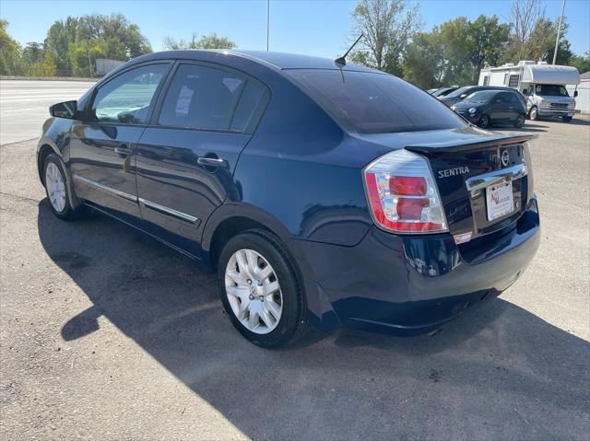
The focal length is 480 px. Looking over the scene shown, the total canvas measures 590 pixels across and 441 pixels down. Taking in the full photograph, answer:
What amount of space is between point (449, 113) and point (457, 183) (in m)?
1.22

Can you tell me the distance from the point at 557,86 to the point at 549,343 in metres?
24.0

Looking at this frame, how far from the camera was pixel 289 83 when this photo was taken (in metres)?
2.73

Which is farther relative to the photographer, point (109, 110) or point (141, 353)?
point (109, 110)

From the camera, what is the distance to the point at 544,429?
7.47ft

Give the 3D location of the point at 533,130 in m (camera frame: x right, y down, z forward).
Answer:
(9.06, -3.44, 18.19)

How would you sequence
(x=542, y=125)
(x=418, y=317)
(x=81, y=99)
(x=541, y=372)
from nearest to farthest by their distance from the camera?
(x=418, y=317) < (x=541, y=372) < (x=81, y=99) < (x=542, y=125)

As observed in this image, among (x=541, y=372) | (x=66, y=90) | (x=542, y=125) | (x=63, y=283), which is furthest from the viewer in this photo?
(x=66, y=90)

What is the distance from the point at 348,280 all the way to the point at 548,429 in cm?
118

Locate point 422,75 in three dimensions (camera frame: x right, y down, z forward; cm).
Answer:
(1418, -1608, 5312)

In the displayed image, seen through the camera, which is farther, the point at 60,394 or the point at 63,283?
the point at 63,283

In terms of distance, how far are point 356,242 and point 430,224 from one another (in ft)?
1.15

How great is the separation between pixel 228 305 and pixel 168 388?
0.66m

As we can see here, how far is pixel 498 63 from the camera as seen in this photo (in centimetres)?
5422

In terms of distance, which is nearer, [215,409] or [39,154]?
[215,409]

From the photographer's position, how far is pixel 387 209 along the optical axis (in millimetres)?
2199

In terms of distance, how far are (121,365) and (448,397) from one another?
1.79 m

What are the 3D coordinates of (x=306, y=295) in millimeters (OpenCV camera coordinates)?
(61, 397, 2543)

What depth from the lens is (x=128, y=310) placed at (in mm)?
3271

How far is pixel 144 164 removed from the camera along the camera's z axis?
344 centimetres

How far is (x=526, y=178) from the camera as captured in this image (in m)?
2.96

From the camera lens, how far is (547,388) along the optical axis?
2.58 m

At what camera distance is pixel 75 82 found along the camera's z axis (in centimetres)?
4762
